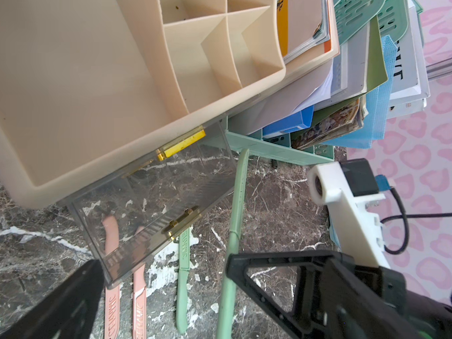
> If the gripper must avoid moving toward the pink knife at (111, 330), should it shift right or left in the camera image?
right
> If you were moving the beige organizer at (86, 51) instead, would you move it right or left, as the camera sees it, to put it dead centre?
right
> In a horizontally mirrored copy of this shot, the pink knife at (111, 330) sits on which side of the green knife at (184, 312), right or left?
right
